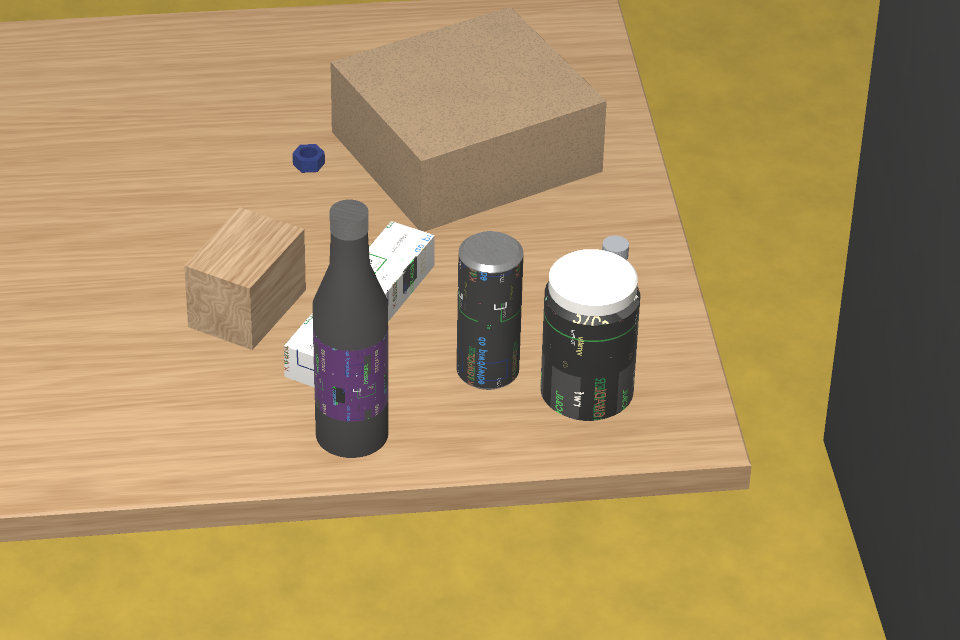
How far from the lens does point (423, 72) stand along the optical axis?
2609mm

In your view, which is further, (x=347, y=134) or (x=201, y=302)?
(x=347, y=134)

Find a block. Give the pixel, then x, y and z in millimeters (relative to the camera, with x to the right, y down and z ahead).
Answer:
[245,278], at (-197, -35, 2397)

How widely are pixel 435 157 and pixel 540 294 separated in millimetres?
153

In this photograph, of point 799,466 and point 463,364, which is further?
point 799,466

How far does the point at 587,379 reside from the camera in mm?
2332

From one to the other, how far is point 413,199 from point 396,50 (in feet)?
0.545

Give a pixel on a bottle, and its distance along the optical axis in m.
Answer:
[350, 342], 2.250 m

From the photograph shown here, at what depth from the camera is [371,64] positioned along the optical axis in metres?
2.617

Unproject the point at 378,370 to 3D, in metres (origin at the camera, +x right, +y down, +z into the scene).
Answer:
(-0.081, 0.040, 2.282)

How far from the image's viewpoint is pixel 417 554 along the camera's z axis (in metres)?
3.163

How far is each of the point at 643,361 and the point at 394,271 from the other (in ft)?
0.748

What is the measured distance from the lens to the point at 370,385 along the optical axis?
2285mm

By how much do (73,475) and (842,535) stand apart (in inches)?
45.70

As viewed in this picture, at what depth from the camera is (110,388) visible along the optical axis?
7.838 feet

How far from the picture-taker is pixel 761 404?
132.51 inches

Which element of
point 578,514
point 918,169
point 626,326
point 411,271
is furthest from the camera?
point 578,514

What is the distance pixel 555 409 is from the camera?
2367 millimetres

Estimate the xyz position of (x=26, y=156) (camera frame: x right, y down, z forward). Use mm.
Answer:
(-418, -151, 2635)
